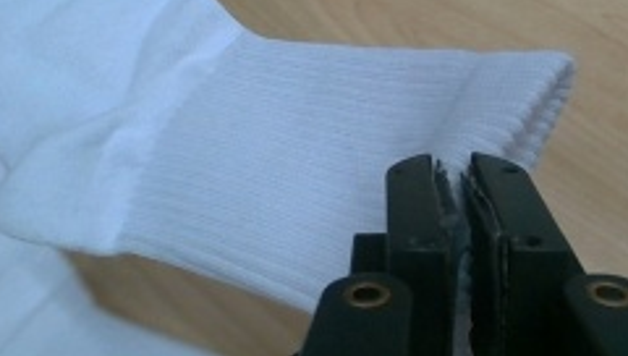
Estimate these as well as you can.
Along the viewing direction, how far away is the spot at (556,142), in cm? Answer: 19.4
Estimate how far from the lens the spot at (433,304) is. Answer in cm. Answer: 7.5
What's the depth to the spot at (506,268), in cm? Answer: 7.3
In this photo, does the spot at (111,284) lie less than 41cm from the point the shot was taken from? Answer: Yes.
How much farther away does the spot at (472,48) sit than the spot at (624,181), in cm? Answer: 4.3
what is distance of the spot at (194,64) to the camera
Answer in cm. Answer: 20.1
